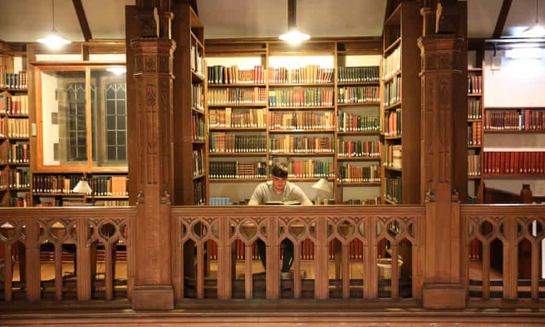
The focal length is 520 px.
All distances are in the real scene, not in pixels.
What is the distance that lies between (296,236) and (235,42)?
12.8 ft

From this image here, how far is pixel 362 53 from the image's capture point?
24.3ft

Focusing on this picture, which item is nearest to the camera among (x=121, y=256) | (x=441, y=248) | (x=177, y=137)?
(x=441, y=248)

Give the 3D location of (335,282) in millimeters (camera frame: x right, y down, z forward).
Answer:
(546, 1026, 4473)

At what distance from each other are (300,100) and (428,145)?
325 cm

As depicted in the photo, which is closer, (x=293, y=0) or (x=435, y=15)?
(x=435, y=15)

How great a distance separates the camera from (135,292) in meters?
4.18

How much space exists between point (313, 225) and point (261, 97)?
3281 mm

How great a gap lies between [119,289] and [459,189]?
10.1 ft

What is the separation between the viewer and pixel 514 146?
738 centimetres

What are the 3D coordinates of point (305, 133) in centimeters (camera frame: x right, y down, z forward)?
(48, -43, 745)

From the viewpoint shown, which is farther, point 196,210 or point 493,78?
point 493,78

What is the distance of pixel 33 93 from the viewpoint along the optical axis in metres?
7.14

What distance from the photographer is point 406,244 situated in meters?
5.03

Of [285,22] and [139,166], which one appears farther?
[285,22]

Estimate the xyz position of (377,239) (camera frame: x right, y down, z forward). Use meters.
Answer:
(0.85, 0.61, 4.21)

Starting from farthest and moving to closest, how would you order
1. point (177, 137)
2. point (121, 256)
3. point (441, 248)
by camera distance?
1. point (121, 256)
2. point (177, 137)
3. point (441, 248)

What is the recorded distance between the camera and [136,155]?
14.8 ft

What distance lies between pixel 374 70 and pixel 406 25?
2.10m

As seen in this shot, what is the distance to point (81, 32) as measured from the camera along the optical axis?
734 cm

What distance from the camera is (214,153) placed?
283 inches

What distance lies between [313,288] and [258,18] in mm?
4214

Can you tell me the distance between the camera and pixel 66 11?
7.18m
